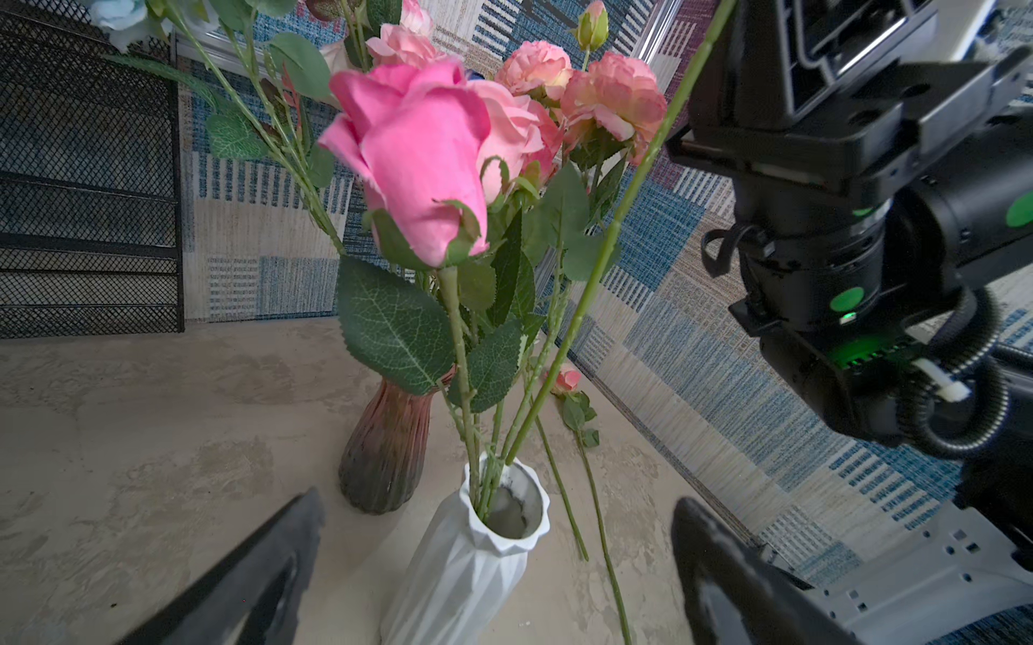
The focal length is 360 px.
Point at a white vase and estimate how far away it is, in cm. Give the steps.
Location: (468, 565)
Opposite edges: (423, 536), (512, 588)
Apparent size = √((512 - 423)² + (588 - 536)²) = 103 px
Physical size ≈ 7.6 cm
Distance from the camera = focal length · physical size / apparent size = 360 · 7.6 / 103 = 26.6 cm
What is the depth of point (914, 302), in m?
0.19
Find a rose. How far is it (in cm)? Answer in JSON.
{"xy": [407, 135], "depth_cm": 9.5}
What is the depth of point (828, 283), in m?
0.18
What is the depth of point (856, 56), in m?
0.13
